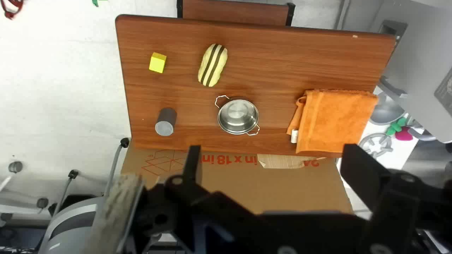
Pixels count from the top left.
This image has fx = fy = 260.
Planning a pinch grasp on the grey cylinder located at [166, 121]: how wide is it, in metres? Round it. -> roughly 0.04 m
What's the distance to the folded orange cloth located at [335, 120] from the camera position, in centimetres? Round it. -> I'd estimate 62 cm.
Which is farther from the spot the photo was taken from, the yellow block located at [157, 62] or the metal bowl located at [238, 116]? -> Farther: the metal bowl
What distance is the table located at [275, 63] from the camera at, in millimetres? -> 583 mm.
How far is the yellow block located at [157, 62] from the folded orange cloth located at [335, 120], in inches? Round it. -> Best guess: 17 in.
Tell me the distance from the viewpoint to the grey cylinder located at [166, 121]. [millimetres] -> I'd estimate 618 mm.
